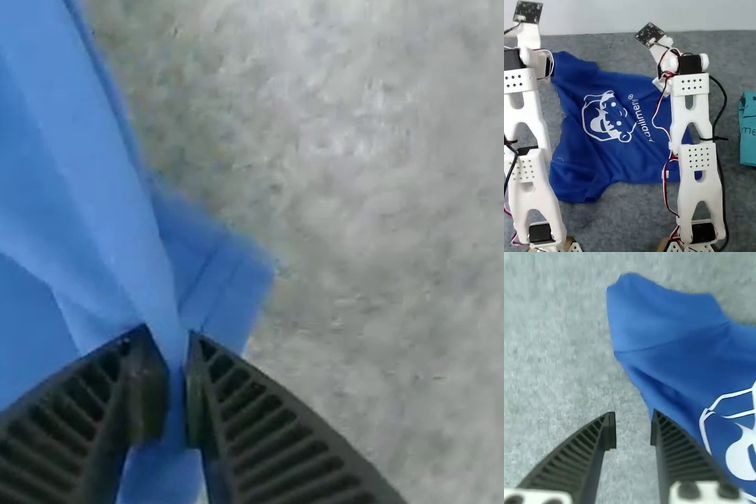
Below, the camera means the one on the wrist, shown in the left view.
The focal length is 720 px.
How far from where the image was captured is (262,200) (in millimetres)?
206

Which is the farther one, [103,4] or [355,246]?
[355,246]

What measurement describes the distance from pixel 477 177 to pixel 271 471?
0.15 m

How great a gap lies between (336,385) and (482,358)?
0.163 ft

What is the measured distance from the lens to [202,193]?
20.1 centimetres

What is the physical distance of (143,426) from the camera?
0.12 m

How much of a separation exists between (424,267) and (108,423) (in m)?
0.14

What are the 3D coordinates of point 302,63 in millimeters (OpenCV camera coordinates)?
(14, -53, 204)

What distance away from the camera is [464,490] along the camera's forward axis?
0.24 meters

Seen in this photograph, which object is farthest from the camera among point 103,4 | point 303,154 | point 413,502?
point 413,502

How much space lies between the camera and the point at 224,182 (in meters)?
0.20

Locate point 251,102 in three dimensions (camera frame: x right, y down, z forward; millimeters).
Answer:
(0, -42, 202)

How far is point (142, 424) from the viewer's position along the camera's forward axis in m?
0.12

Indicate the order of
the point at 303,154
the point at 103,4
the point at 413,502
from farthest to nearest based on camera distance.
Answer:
the point at 413,502, the point at 303,154, the point at 103,4

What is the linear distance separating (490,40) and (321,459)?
0.17m

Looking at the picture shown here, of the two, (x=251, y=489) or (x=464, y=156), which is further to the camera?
(x=464, y=156)

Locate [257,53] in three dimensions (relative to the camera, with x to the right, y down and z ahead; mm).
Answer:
(2, -55, 200)

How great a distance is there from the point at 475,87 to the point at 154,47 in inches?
3.86

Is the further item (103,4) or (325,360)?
(325,360)

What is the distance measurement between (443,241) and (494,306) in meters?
0.03

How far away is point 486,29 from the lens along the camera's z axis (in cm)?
22.0

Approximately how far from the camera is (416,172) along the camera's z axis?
0.22m

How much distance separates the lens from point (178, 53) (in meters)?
0.19
